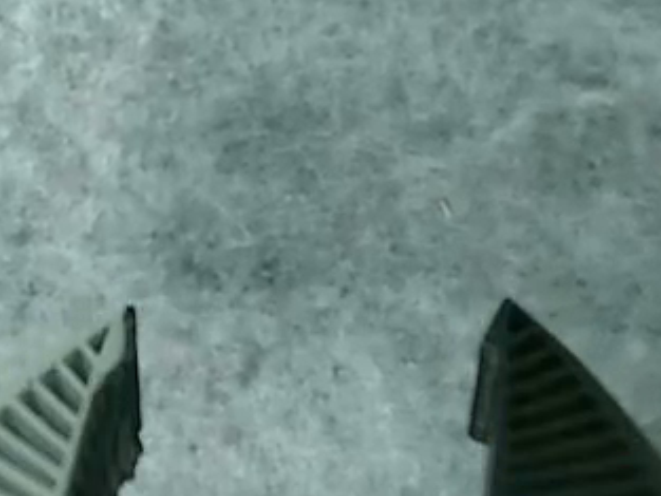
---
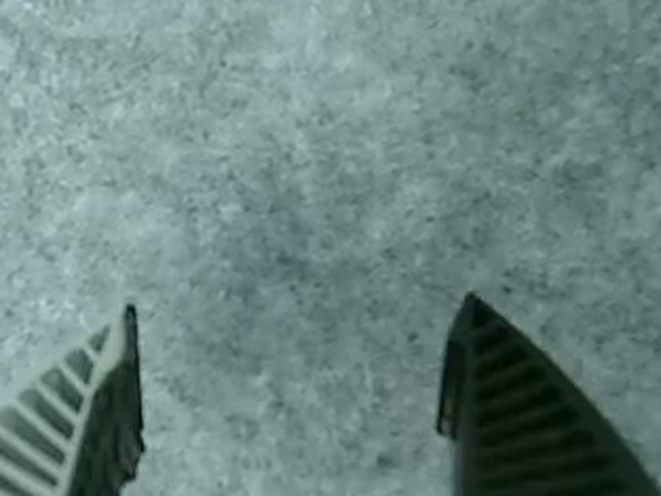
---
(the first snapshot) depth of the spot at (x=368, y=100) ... 130 mm
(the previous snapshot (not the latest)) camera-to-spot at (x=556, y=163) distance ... 137 mm
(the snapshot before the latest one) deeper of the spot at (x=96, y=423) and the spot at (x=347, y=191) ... The spot at (x=347, y=191)
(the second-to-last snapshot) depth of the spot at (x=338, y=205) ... 134 mm
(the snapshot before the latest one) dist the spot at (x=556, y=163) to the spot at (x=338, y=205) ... 31 mm
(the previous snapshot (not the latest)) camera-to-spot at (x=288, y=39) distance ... 126 mm
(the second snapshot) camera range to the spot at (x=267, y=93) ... 146 mm
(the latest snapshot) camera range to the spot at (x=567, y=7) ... 154 mm
